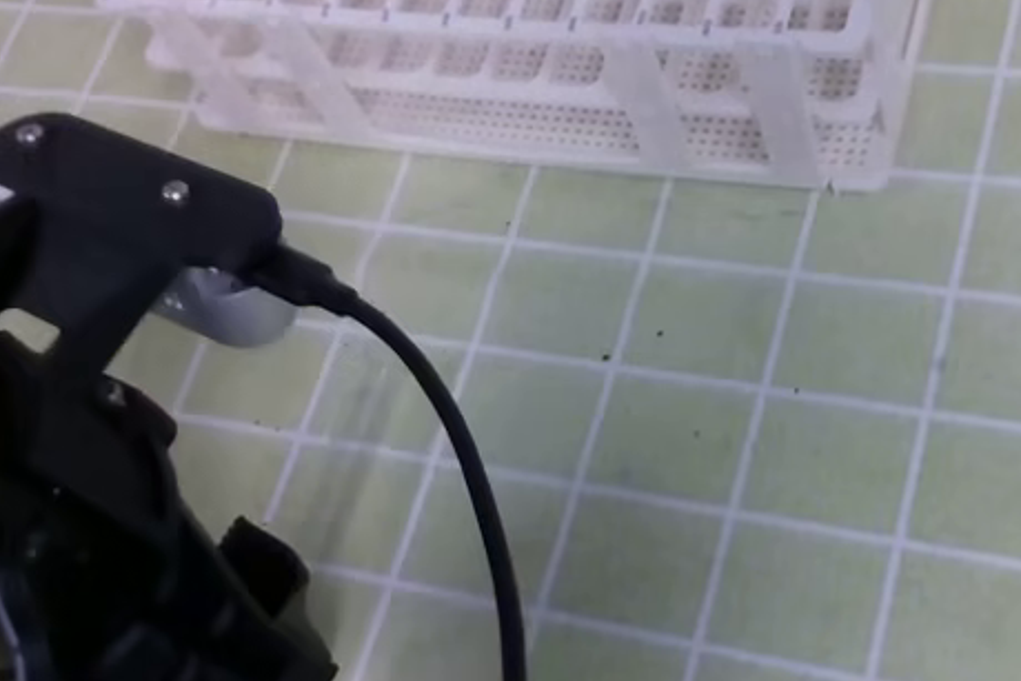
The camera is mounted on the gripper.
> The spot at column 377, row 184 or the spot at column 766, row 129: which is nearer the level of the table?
spot at column 377, row 184
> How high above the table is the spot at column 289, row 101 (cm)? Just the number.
2.7
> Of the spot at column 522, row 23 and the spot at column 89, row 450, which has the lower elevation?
spot at column 522, row 23
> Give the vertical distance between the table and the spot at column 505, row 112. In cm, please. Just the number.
2.4
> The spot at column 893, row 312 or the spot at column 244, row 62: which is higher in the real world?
spot at column 244, row 62
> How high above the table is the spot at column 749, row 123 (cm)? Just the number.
2.5
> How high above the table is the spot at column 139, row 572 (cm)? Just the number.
10.6
